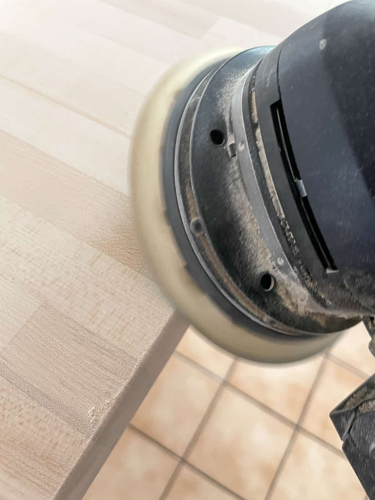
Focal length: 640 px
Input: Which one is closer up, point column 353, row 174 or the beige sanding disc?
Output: Point column 353, row 174.
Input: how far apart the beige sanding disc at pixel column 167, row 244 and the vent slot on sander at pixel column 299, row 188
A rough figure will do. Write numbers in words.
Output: Sixty-three millimetres.
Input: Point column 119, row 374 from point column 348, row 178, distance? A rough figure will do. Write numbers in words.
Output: One hundred twenty-seven millimetres.
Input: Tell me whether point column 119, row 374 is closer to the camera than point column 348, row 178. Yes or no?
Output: No.
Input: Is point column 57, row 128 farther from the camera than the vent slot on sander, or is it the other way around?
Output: Point column 57, row 128.
